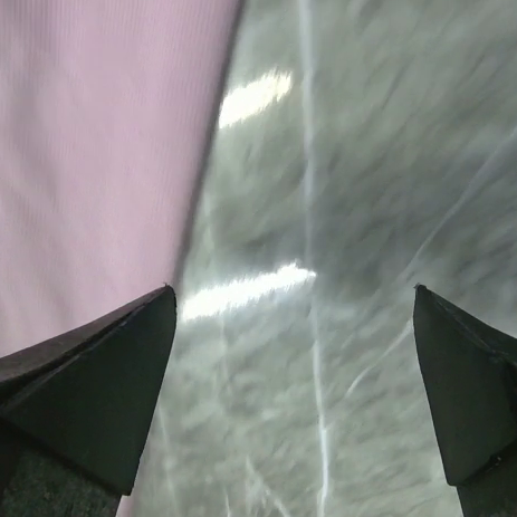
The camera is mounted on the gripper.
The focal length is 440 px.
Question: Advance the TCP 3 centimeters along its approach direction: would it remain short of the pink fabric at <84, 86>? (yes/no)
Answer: yes

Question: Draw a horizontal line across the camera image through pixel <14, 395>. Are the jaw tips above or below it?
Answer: above

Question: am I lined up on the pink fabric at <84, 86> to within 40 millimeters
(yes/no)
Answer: no

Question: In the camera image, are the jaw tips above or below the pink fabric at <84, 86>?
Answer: below

